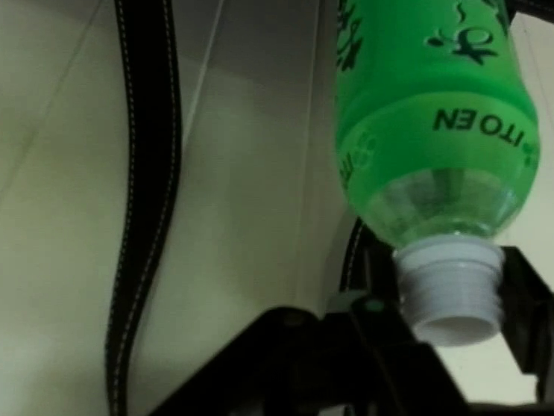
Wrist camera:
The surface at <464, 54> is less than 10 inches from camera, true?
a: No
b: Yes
b
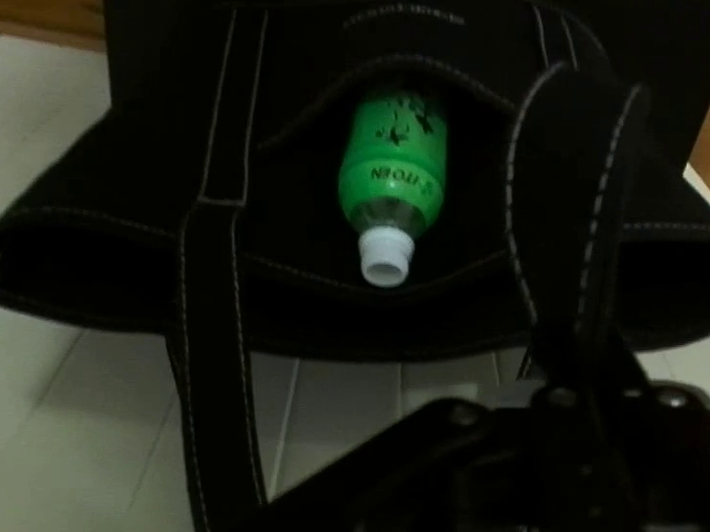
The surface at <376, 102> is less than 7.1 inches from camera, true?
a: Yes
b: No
b
